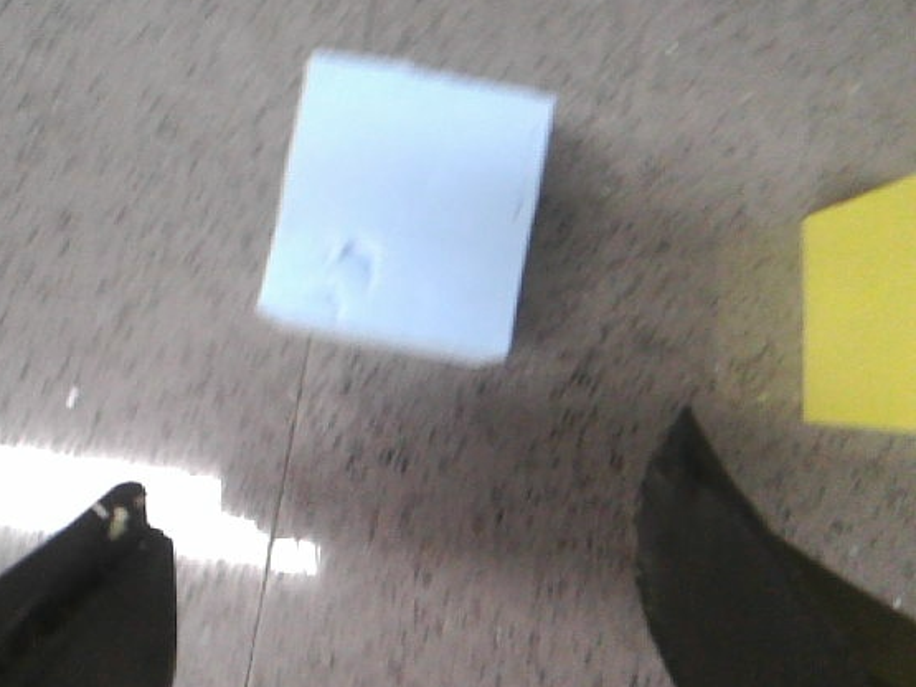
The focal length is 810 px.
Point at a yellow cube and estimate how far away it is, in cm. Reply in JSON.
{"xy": [859, 243], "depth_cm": 22.3}
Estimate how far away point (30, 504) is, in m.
0.240
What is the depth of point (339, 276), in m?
0.189
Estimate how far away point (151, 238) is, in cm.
24.7
